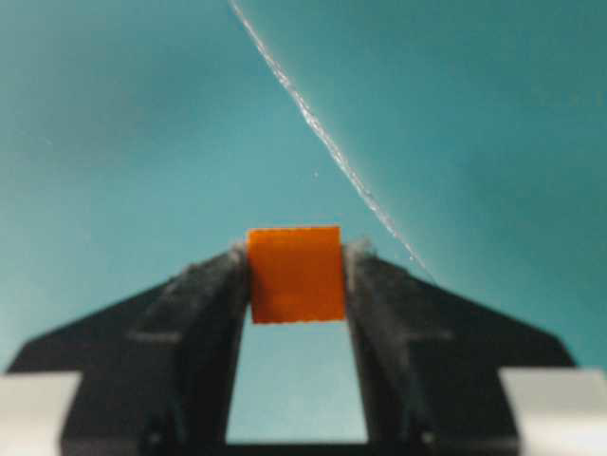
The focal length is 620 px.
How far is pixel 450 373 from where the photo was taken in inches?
3.30

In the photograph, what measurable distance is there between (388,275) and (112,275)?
0.761 feet

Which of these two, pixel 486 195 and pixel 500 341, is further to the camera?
pixel 486 195

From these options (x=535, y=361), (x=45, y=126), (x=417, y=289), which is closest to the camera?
(x=535, y=361)

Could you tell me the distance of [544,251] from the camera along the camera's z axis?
1.083ft

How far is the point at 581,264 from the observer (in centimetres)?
32.7

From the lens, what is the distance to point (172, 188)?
0.33 m

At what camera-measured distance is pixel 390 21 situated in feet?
1.06

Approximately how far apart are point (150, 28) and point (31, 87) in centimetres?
7.0

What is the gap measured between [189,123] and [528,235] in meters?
0.19

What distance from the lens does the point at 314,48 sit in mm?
331

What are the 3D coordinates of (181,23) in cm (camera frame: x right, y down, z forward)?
(-6.4, -11.5, 33.3)

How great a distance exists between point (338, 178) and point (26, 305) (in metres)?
0.18

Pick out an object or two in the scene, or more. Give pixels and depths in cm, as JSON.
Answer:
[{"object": "small orange cube block", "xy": [295, 274], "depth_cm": 15.3}]

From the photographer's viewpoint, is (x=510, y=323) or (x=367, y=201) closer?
(x=510, y=323)

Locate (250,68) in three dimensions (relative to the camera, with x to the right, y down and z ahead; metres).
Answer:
(-0.027, -0.091, 0.335)

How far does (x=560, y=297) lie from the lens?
33.2cm

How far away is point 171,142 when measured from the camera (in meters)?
0.33
